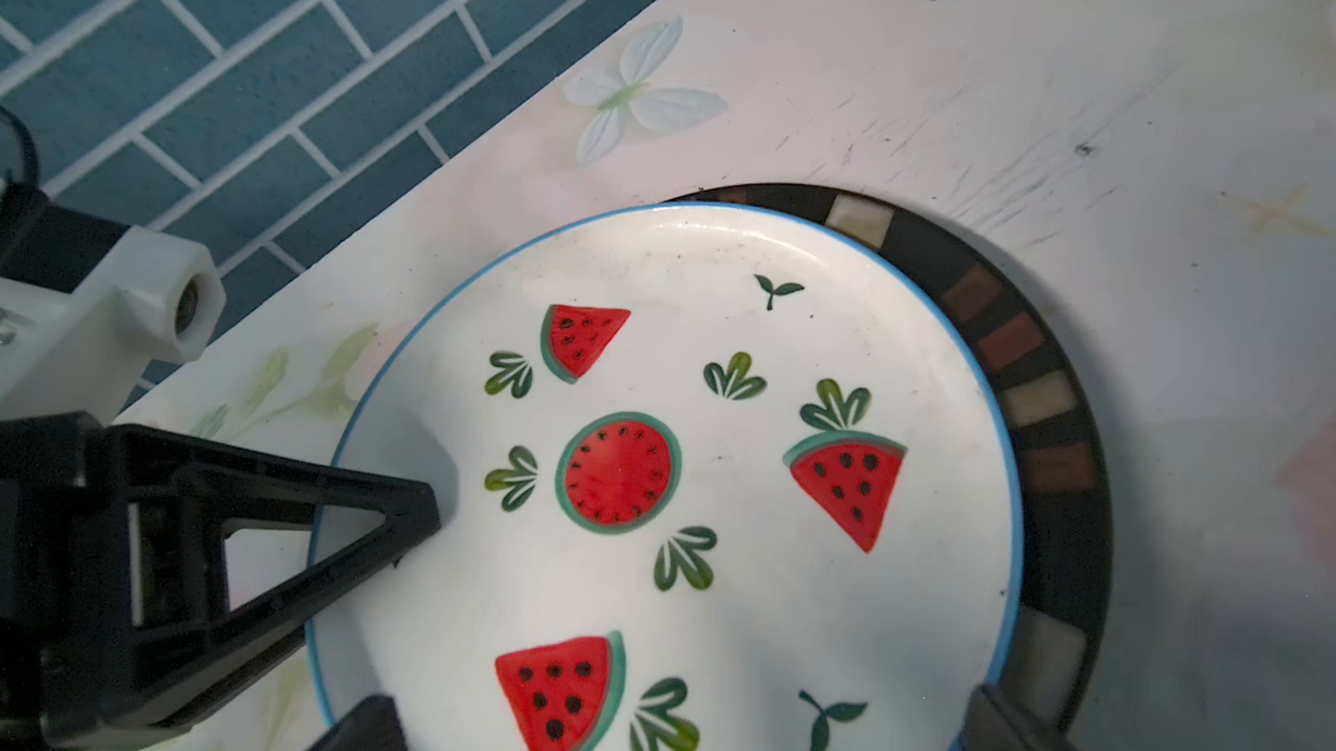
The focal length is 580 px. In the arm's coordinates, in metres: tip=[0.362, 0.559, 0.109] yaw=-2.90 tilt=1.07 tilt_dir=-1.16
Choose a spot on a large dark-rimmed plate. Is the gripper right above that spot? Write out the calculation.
Large dark-rimmed plate: at (1063, 422)
Where the gripper would land: (741, 744)
Error right in the picture ≈ 0.095 m
Error up in the picture ≈ 0.070 m
Picture right, in the arm's axes = (cos(yaw), sin(yaw)) = (cos(-2.90), sin(-2.90)) = (-0.971, -0.239)
Picture up, in the arm's axes = (-sin(yaw), cos(yaw)) = (0.239, -0.971)
Move = error right · picture right + error up · picture up = 0.095 · (-0.971, -0.239) + 0.070 · (0.239, -0.971) = (-0.076, -0.091) m
Target = tip + move = (0.362, 0.559) + (-0.076, -0.091) = (0.286, 0.468) m
Distance to move = √((-0.076)² + (-0.091)²) = 0.119 m
Lined up (within 0.02 m)? 0.119 ≥ 0.02, so no
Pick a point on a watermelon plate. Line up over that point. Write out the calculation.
Watermelon plate: at (682, 476)
Where the gripper would land: (741, 744)
Error right in the picture ≈ -0.014 m
Error up in the picture ≈ 0.071 m
Picture right, in the arm's axes = (cos(yaw), sin(yaw)) = (cos(-2.90), sin(-2.90)) = (-0.971, -0.239)
Picture up, in the arm's axes = (-sin(yaw), cos(yaw)) = (0.239, -0.971)
Move = error right · picture right + error up · picture up = -0.014 · (-0.971, -0.239) + 0.071 · (0.239, -0.971) = (0.031, -0.066) m
Target = tip + move = (0.362, 0.559) + (0.031, -0.066) = (0.393, 0.493) m
Distance to move = √(0.031² + (-0.066)²) = 0.073 m
Lined up before moving (within 0.02 m)? 0.073 ≥ 0.02, so no
